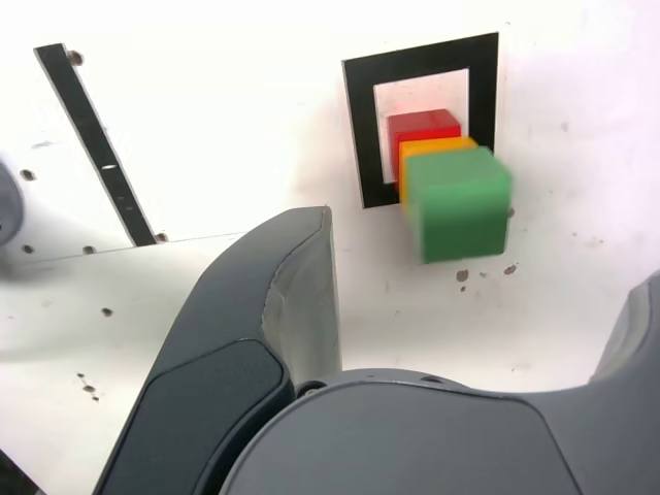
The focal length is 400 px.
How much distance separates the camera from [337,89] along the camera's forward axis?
0.865 ft

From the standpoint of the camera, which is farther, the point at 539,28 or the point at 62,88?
the point at 62,88

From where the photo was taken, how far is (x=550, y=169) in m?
0.291

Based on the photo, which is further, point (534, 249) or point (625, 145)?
point (534, 249)

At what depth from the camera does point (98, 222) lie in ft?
1.041

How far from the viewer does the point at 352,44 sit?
250mm

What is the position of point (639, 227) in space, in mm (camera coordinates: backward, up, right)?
(-314, 16, 247)

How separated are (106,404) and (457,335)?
37.9cm

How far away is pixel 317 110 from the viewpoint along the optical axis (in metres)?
0.271

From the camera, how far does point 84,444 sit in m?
0.477

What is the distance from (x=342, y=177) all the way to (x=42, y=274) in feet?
0.894

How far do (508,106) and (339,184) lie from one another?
0.126 metres

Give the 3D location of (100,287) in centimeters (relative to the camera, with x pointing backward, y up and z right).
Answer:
(-35.1, -3.4, -19.9)

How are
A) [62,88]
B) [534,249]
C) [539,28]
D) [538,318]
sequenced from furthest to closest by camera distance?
[538,318]
[534,249]
[62,88]
[539,28]

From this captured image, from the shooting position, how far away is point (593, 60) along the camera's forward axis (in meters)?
0.252

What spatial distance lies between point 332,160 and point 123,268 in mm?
202

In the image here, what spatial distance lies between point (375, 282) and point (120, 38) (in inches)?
9.97

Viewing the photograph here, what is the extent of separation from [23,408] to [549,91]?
1.925 ft

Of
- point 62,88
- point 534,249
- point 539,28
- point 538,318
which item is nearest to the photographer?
point 539,28

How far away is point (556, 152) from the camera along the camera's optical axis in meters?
0.284

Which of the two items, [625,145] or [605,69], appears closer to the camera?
[605,69]

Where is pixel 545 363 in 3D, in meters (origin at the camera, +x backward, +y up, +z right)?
(-0.394, -0.114, 0.215)

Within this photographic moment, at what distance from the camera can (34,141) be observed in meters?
0.284
